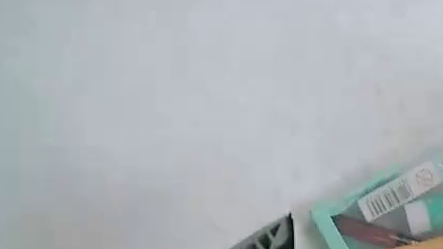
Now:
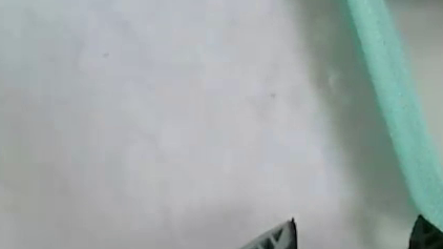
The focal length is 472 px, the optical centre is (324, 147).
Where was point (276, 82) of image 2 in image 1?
out of view
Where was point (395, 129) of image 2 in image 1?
out of view
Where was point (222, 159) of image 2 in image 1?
out of view
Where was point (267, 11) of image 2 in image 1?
out of view
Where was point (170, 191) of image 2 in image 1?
out of view
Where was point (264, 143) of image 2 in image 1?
out of view
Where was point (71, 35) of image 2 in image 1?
out of view
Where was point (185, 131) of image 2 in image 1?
out of view
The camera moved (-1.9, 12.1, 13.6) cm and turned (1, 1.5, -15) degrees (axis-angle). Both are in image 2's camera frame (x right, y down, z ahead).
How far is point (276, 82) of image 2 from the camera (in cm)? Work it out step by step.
Same point in image 1: out of view, so can't triangulate
Depth ≈ 15.6 cm
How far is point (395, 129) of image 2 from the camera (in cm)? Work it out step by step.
Same point in image 1: out of view, so can't triangulate
Depth ≈ 12.9 cm
